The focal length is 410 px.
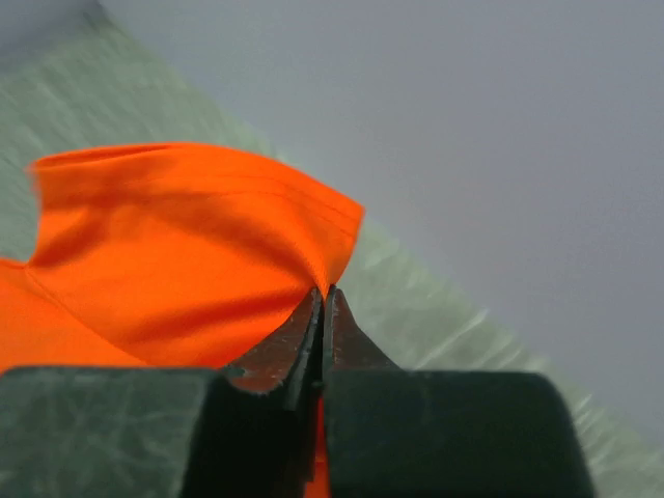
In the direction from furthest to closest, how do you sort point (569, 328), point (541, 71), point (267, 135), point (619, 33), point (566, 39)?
point (267, 135), point (569, 328), point (541, 71), point (566, 39), point (619, 33)

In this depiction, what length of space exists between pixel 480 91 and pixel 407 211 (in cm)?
19.9

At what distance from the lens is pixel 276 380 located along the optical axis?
0.229 ft

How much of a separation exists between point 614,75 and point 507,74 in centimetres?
7.5

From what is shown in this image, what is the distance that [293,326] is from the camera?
0.105m

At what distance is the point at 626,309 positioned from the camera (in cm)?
39.8

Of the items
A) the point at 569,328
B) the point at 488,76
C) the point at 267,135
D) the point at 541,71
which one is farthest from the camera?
the point at 267,135

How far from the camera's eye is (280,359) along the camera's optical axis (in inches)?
3.29

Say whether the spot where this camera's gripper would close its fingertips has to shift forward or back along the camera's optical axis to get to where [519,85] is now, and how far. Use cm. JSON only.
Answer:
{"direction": "forward", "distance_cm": 17.6}

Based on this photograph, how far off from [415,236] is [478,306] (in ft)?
0.431

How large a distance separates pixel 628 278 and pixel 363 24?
343 millimetres

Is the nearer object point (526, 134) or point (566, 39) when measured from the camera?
point (566, 39)

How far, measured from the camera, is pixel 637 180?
312 millimetres

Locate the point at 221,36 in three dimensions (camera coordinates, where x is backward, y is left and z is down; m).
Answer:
(-0.545, 0.160, -0.282)

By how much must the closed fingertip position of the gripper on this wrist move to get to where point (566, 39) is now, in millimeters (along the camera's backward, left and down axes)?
(-133, -164, -163)

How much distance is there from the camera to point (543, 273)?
440 mm

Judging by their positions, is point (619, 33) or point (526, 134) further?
point (526, 134)

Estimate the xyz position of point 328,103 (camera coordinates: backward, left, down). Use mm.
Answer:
(-491, 14, -173)

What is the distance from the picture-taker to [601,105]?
29.5cm

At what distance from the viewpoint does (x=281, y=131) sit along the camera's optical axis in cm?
59.5

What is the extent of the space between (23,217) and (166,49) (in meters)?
0.340

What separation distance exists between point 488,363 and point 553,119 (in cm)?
32.8

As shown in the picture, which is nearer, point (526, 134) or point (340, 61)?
point (526, 134)

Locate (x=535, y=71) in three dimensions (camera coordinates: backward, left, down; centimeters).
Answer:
(-30.9, -15.0, -13.4)

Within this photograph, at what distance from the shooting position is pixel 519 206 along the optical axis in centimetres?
40.4

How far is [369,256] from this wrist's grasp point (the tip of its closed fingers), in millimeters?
430

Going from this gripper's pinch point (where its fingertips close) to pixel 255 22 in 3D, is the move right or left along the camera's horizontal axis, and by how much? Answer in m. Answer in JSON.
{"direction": "left", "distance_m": 0.095}
